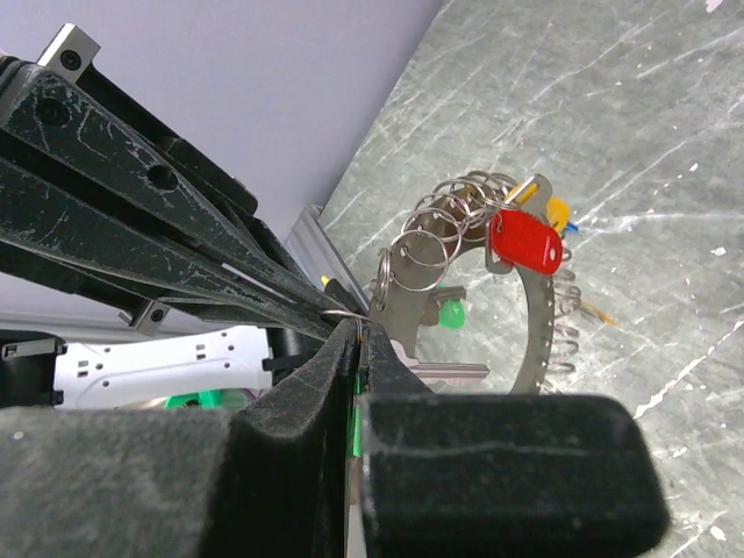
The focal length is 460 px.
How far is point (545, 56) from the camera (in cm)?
46.9
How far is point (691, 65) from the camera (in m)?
0.366
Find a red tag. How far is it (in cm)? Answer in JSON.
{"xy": [523, 241], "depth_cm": 18.6}
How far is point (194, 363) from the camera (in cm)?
45.1
